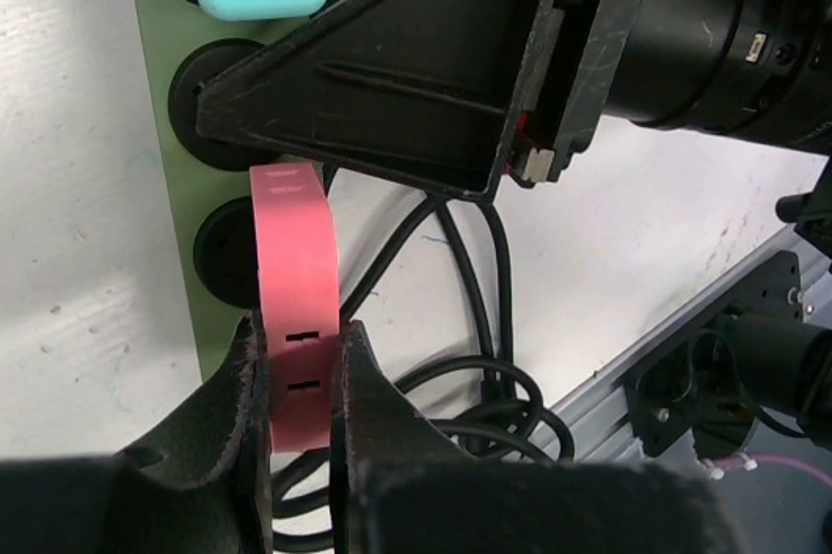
Input: What's the physical length of the pink plug near x=292, y=242?
A. 14 cm
B. 7 cm
Output: B
Input: Could you estimate how far the pink plug near x=292, y=242 is from the camera?
A. 13 cm
B. 22 cm
C. 7 cm
D. 4 cm
Output: A
